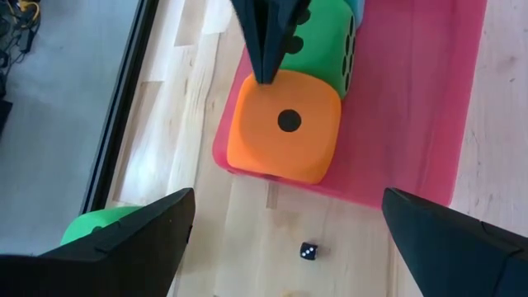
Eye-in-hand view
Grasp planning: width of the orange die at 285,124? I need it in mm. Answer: Close to 78 mm.
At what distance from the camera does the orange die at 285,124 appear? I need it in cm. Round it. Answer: Roughly 20 cm.
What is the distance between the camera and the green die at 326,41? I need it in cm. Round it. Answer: Looks like 21 cm.
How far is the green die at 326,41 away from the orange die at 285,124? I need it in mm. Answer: The distance is about 75 mm.
